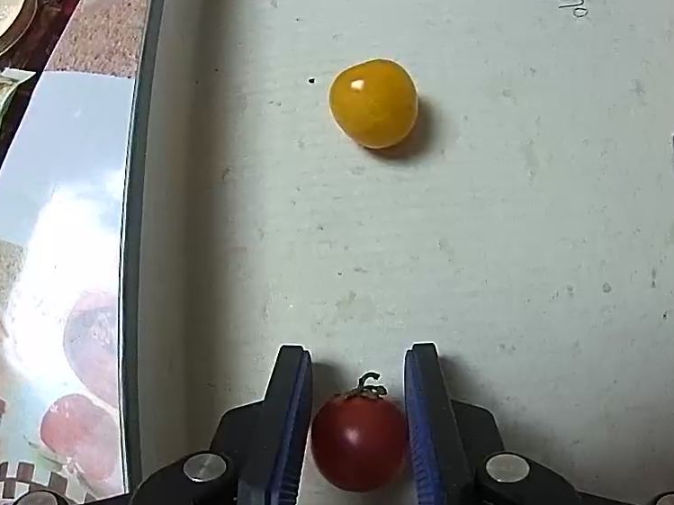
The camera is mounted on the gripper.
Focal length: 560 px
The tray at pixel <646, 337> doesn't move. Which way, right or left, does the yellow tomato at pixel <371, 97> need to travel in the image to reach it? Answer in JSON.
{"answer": "right"}
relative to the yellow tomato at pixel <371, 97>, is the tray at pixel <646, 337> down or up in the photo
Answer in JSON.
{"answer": "down"}
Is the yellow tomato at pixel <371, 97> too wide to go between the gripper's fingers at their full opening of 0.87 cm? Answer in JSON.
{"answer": true}
